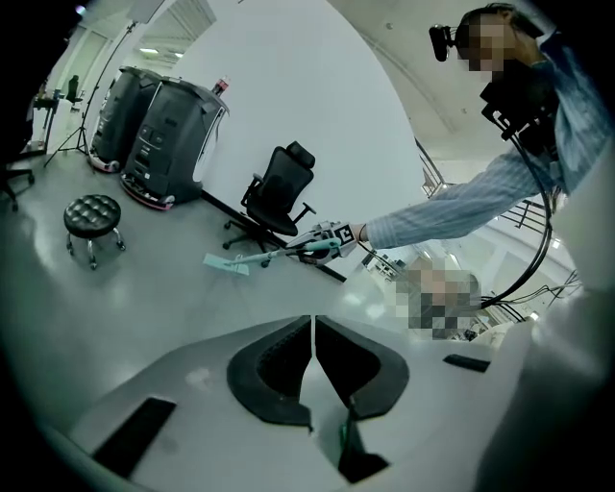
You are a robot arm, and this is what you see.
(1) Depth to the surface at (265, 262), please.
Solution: Around 1335mm.
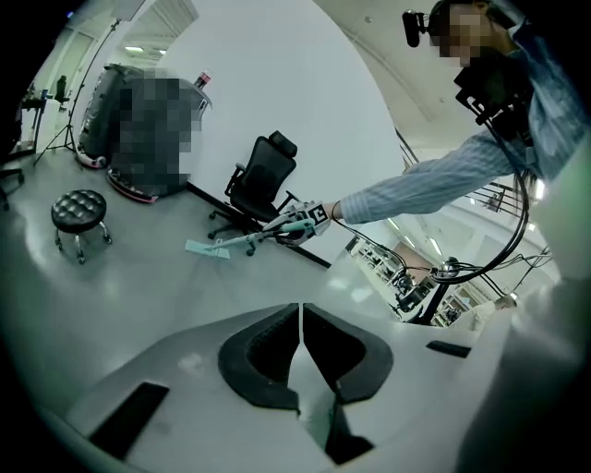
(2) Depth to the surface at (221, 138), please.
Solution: Around 1253mm.
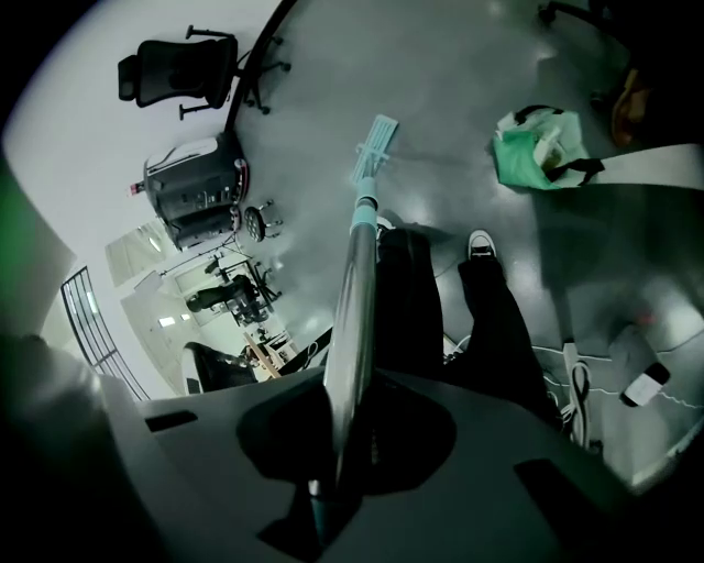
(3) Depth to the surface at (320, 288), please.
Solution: Around 1502mm.
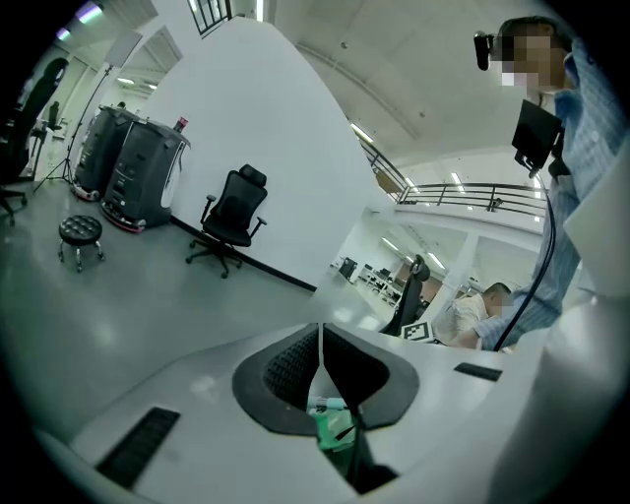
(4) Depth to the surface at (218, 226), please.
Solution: Around 1326mm.
